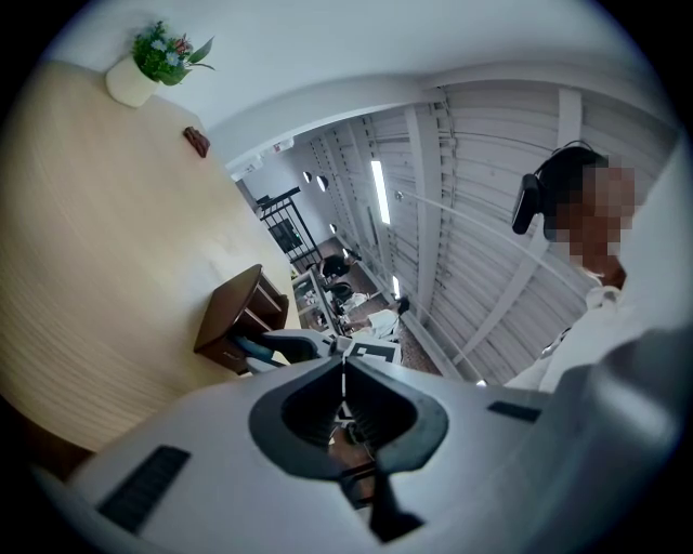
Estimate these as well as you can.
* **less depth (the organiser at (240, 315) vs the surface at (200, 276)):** organiser at (240, 315)
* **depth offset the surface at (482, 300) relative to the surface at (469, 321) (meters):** -0.55
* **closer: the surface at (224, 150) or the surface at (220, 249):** surface at (220, 249)
